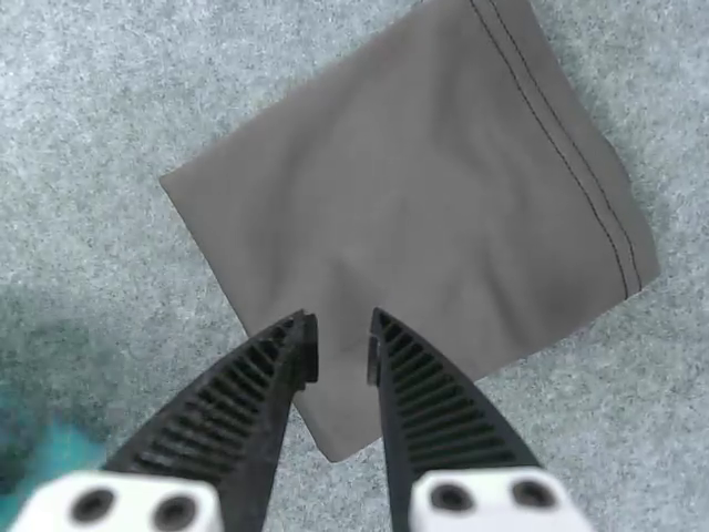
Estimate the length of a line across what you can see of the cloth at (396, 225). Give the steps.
Real size ≈ 17.1 cm
Edges: (240, 317), (586, 115)
Size in pixels = √((586 - 240)² + (317 - 115)²) = 401 px
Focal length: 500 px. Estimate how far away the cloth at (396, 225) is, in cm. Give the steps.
Distance from the camera = focal length × real size / size in pixels = 500 × 17.1 / 401 = 21.3 cm
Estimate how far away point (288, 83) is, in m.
0.233
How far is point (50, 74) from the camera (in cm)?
24.4
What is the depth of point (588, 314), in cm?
21.1
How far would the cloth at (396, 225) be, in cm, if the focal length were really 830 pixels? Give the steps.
Distance from the camera = focal length × real size / size in pixels = 830 × 17.1 / 401 = 35.4 cm
